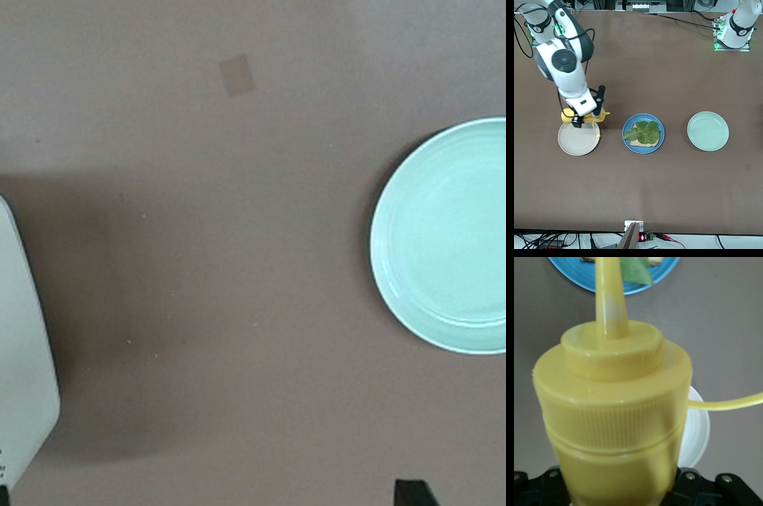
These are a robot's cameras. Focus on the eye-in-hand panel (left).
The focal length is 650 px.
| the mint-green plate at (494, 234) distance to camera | 548 mm |
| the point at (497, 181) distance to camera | 537 mm |
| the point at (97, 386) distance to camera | 598 mm |
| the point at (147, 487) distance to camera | 622 mm |
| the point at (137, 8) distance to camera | 519 mm |
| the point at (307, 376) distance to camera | 590 mm |
